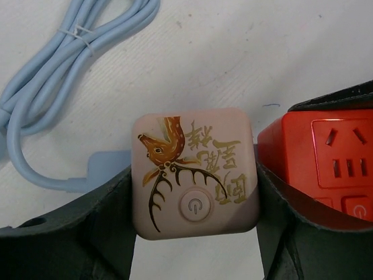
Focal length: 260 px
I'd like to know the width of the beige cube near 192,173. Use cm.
around 5.4cm

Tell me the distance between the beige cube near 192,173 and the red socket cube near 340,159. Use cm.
around 6.6cm

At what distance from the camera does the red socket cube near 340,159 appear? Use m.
around 0.117m

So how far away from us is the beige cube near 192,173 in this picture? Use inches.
around 4.4in

